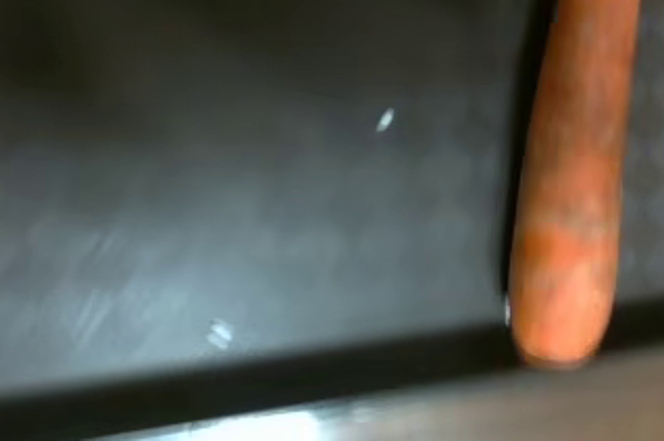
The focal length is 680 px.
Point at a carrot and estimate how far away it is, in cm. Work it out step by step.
Pixel: (571, 194)
Opposite edges: (532, 122), (624, 131)
Apparent span = √((624 − 532)² + (131 − 122)²) = 92 px
True span ≈ 2.3 cm
Depth = focal length × true span / apparent span = 680 × 2.3 / 92 = 17.0 cm
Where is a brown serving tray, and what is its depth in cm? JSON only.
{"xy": [144, 111], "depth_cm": 16.0}
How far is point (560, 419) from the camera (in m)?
0.222
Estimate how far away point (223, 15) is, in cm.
15.9
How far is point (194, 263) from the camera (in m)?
0.173
